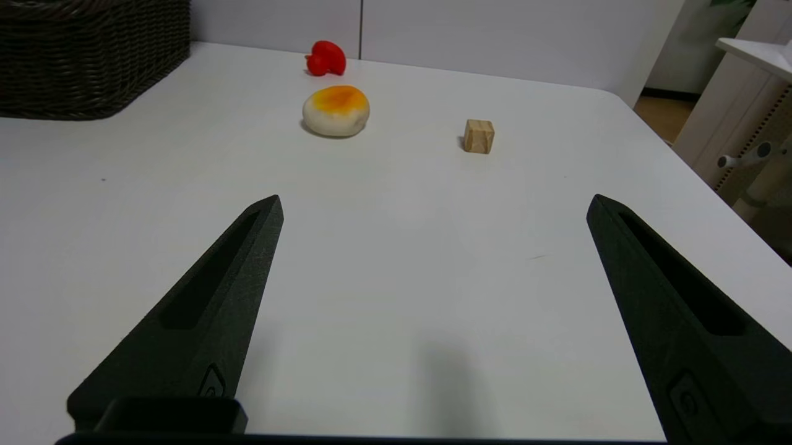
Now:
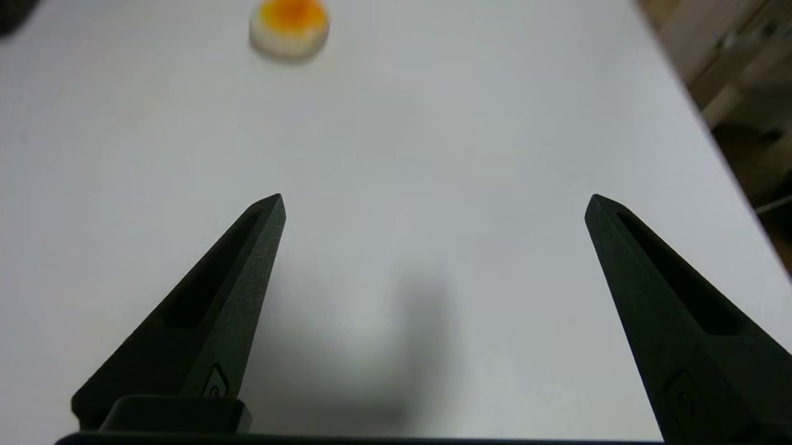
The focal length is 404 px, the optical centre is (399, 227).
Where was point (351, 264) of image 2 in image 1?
[386, 288]
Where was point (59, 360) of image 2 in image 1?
[95, 352]
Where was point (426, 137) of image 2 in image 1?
[456, 194]
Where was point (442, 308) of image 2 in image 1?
[479, 330]
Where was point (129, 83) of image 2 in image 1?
[198, 148]
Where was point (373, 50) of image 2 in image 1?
[406, 134]
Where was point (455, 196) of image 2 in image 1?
[485, 239]
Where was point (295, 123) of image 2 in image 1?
[337, 180]
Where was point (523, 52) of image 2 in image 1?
[538, 138]
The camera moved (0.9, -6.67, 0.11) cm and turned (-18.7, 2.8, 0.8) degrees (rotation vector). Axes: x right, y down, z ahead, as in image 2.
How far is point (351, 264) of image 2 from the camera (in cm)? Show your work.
Same point in image 1: (386, 288)
Lens distortion: small
Corrected for the turn = (386, 288) rotated by (18.7, -2.8, -0.8) degrees = (366, 155)
Shift in y = 155 - 264 = -109 px
Pixels from centre = 155 - 227 = -72 px
Depth = (focal length * move down - pixels from centre * move ahead) / shift = (404 * (-6.67) - (-72) * 0.11) / (-109) = (-2694.68 - (-7.92)) / (-109) = -2686.76 / (-109) = 24.6 cm
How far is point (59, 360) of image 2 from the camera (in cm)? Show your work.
Same point in image 1: (95, 352)
Lens distortion: small
Corrected for the turn = (95, 352) rotated by (18.7, -2.8, -0.8) degrees = (79, 223)
Shift in y = 223 - 360 = -137 px
Pixels from centre = 223 - 227 = -4 px
Depth = (focal length * move down - pixels from centre * move ahead) / shift = (404 * (-6.67) - (-4) * 0.11) / (-137) = (-2694.68 - (-0.44)) / (-137) = -2694.24 / (-137) = 19.7 cm
